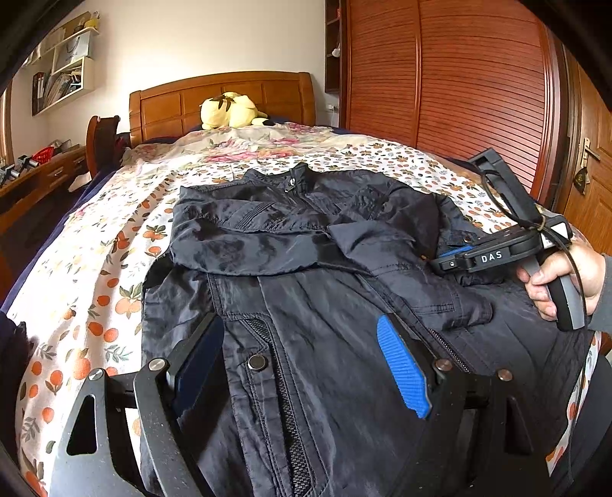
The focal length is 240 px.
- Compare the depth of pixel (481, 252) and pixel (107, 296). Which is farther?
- Pixel (107, 296).
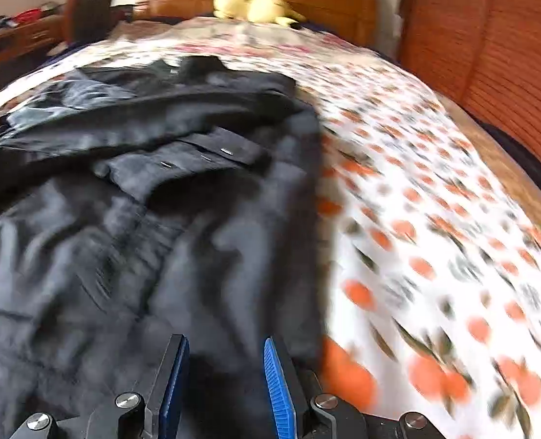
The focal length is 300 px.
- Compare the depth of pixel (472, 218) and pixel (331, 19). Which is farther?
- Pixel (331, 19).
